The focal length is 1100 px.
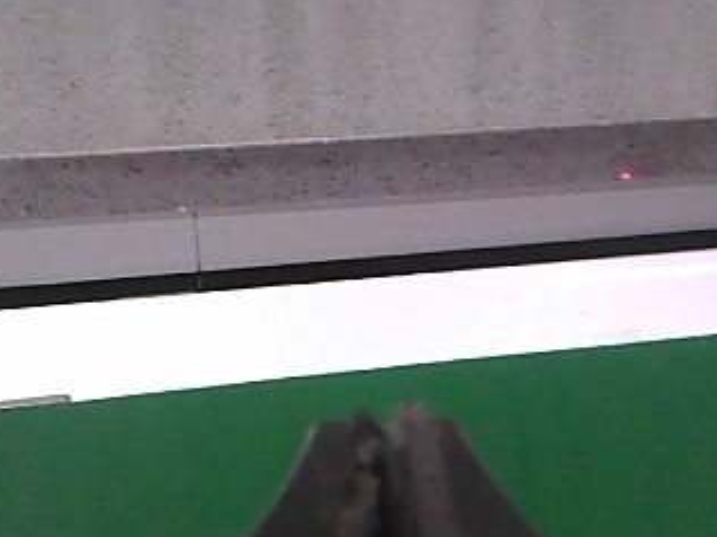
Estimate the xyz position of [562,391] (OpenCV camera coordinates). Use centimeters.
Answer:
(8.5, 5.1, 46.2)

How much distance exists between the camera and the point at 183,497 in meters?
0.41

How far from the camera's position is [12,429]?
445mm

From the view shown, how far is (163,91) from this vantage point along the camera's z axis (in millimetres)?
659

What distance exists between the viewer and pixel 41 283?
0.64 meters

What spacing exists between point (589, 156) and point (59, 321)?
1.032 feet

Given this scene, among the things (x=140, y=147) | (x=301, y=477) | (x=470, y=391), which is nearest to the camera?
(x=301, y=477)

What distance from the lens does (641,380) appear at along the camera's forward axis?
46.7cm

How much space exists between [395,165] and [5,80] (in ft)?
0.80

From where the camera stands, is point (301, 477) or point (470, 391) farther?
point (470, 391)

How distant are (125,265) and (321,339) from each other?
127 mm

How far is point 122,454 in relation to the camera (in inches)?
17.06

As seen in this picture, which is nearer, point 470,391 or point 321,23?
point 470,391

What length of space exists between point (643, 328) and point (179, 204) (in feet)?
0.88

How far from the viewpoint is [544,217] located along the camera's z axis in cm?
66.7

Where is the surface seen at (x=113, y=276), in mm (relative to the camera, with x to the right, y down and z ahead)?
(-142, 4, 647)

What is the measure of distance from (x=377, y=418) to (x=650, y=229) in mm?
309

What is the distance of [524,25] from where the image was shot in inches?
29.73

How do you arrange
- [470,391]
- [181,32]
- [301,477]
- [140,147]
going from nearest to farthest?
[301,477], [470,391], [140,147], [181,32]

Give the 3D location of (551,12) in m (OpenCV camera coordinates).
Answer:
(0.137, -0.181, 0.777)

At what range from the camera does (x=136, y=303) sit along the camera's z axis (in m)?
0.64

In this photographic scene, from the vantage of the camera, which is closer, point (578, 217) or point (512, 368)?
point (512, 368)
